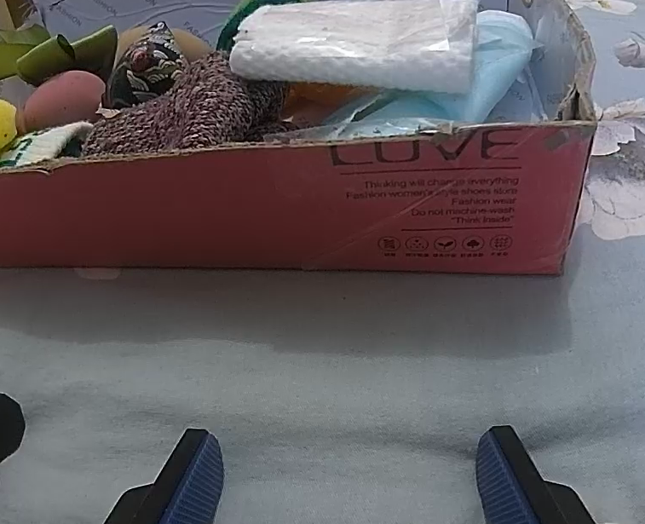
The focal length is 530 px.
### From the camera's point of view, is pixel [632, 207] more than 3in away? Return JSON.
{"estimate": true}

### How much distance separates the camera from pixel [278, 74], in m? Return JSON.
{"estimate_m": 0.155}

